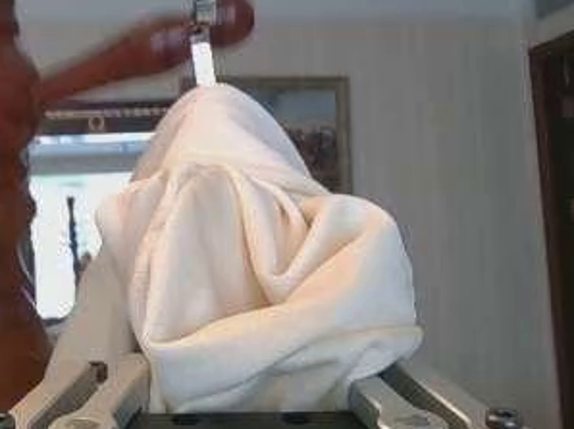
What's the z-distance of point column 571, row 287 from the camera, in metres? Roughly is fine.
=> 3.78 m
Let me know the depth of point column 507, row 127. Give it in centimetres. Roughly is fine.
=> 387 cm
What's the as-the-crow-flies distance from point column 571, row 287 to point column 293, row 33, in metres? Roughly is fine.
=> 1.77 m
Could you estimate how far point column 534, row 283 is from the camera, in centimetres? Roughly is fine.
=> 387 cm
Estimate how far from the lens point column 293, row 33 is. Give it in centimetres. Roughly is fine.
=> 359 cm
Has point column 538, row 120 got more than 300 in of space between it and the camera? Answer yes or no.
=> no
